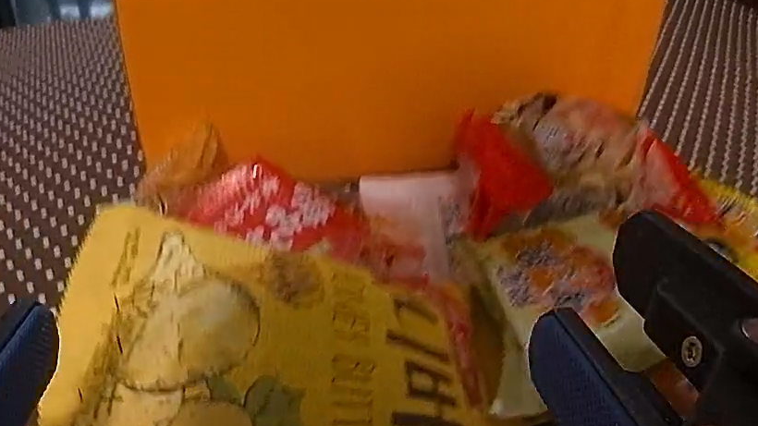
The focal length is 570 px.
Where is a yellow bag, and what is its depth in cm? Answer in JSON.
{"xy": [275, 414], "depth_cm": 11.6}
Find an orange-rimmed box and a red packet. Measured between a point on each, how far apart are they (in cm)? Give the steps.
Orange-rimmed box: pixel (336, 30), depth ≈ 25.3 cm
Red packet: pixel (253, 201), depth ≈ 24.2 cm
Gap across the image ≈ 8.4 cm
Depth gap = 25.3 − 24.2 = 1.1 cm
Total distance = √(gap across the image² + depth gap²) = √(8.4² + 1.1²) = 8.5 cm
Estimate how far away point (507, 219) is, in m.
0.21
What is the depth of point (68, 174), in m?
0.34
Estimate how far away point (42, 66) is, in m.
0.47
